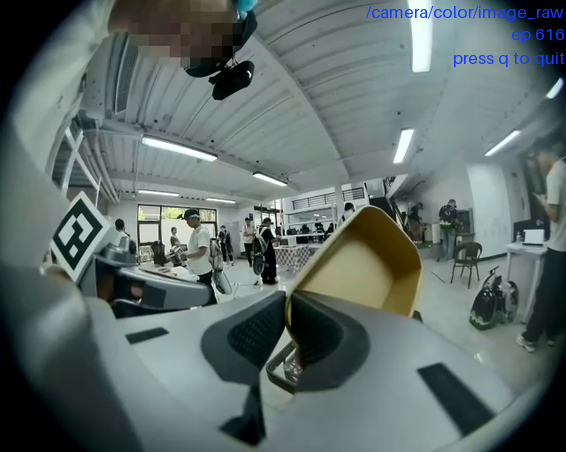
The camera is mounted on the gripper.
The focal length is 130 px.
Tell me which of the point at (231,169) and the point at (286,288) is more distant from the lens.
point at (231,169)

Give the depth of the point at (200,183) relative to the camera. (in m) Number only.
3.68

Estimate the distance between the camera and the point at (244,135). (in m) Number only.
2.04

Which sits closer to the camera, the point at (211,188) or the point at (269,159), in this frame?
point at (269,159)

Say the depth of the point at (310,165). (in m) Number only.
3.39

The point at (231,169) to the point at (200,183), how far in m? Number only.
1.38

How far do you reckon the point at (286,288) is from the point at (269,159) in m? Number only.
2.92

